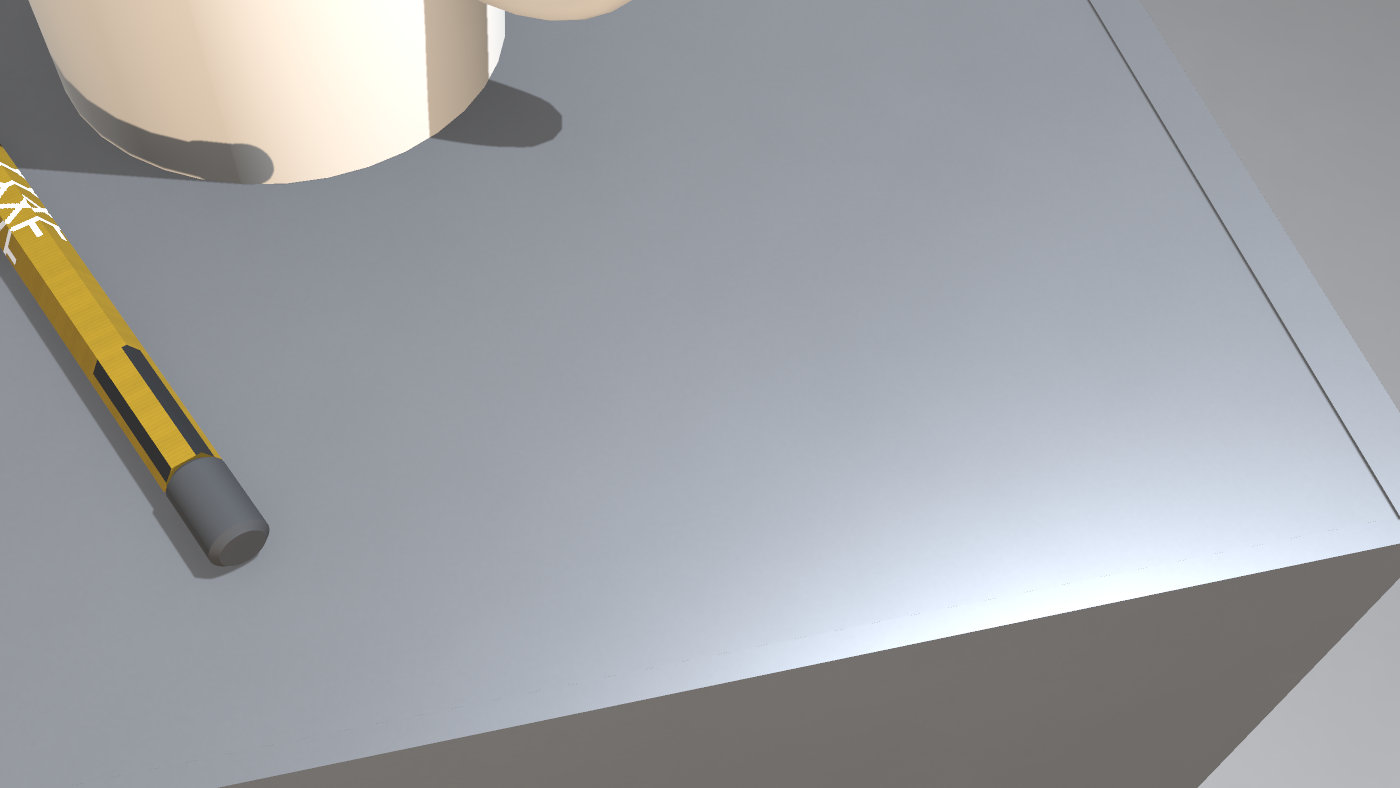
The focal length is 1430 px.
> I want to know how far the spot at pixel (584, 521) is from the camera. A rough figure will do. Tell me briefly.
Depth: 8 inches.
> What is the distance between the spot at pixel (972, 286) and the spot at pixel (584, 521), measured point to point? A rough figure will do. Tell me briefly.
It's about 3 inches.
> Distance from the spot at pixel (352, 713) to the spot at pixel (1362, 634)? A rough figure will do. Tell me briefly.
Somewhere around 56 inches.
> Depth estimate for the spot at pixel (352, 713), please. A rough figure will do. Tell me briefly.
The depth is 7 inches.
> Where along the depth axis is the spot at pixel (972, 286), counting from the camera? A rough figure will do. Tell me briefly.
About 9 inches.
